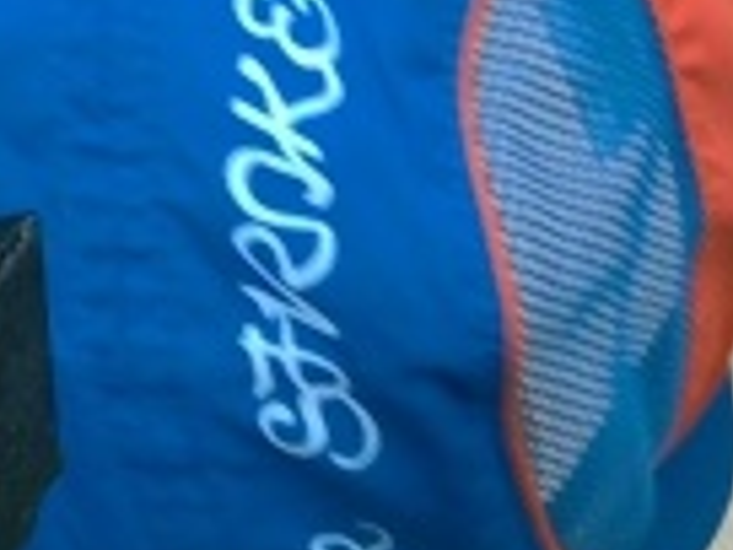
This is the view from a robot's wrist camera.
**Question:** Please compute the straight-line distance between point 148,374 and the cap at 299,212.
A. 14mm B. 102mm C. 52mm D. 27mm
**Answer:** D.

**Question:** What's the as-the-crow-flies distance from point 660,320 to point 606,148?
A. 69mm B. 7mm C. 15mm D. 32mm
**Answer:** D.

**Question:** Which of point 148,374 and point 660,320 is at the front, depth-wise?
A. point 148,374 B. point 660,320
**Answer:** A.

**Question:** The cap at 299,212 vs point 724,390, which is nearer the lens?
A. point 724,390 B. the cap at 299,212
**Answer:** B.

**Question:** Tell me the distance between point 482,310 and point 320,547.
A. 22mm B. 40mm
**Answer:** B.

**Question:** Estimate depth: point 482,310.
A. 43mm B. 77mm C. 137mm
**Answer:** C.

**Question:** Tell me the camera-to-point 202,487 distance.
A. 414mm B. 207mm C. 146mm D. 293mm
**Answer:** C.

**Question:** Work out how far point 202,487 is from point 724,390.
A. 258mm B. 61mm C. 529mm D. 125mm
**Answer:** D.

